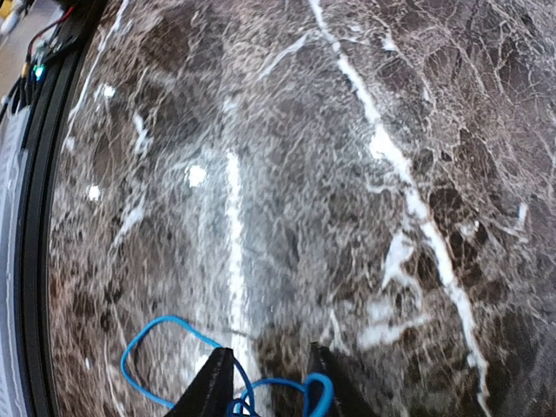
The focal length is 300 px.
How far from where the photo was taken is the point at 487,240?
0.090 meters

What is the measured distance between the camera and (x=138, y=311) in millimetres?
128

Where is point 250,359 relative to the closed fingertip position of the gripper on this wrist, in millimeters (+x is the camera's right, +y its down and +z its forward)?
(-8, 8, 14)

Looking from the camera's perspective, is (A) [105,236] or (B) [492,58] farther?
(A) [105,236]

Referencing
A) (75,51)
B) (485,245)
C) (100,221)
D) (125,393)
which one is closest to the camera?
(485,245)

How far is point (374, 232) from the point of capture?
0.342ft

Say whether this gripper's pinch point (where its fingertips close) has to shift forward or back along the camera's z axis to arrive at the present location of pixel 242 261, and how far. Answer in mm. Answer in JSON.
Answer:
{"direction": "forward", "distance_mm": 24}

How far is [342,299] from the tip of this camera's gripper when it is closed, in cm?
3.4

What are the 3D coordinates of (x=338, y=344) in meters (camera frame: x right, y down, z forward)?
(0.025, 0.049, 0.099)

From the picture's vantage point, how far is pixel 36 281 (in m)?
0.160

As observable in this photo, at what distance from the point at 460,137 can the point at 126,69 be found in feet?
0.649

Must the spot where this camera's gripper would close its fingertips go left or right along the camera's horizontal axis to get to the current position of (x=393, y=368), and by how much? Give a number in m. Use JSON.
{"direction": "right", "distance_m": 0.045}

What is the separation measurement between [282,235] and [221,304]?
0.124ft

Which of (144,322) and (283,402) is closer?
(283,402)

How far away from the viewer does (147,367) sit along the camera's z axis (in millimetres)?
121

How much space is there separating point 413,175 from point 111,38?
0.236 m

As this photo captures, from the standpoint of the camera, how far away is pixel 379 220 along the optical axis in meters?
0.105

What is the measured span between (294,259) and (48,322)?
0.170 metres

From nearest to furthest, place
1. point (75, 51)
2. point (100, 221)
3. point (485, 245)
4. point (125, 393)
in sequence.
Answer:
point (485, 245) < point (125, 393) < point (100, 221) < point (75, 51)

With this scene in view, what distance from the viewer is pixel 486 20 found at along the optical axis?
10.4cm

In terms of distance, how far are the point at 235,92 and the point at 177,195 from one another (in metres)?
0.056

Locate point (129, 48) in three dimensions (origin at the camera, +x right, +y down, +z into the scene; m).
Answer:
(-0.100, -0.115, 0.176)

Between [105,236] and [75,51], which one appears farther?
[75,51]

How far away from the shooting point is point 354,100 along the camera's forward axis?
0.384 feet

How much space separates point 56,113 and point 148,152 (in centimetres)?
12.9

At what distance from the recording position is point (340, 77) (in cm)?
12.1

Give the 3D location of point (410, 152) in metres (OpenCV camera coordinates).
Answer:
(0.055, -0.022, 0.106)
